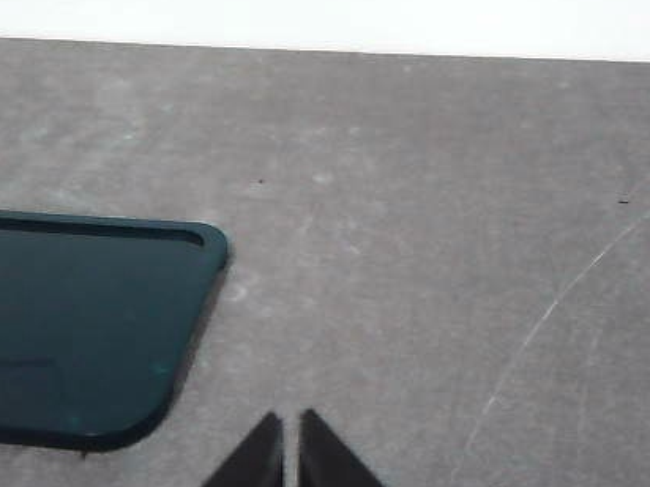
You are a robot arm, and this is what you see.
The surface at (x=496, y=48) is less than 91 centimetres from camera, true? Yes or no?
yes
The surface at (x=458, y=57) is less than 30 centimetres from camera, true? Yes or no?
no
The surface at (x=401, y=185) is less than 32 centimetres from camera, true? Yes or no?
no
